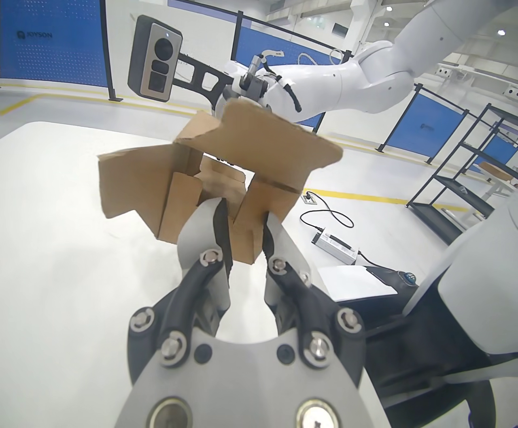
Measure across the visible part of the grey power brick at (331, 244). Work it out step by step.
Physical span ≈ 27.5 cm
Endpoints: (316, 234), (355, 260)
Span in the image = √((355 - 316)² + (260 - 234)²) = 47 px
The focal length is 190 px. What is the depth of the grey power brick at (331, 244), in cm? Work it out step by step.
Distance = focal length × physical span / span in the image = 190 × 27.5 / 47 = 111.2 cm
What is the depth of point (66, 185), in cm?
29.9
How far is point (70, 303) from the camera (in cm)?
18.3
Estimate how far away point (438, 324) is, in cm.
47.0
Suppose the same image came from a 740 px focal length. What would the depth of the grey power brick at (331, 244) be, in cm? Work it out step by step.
Distance = focal length × physical span / span in the image = 740 × 27.5 / 47 = 433.0 cm
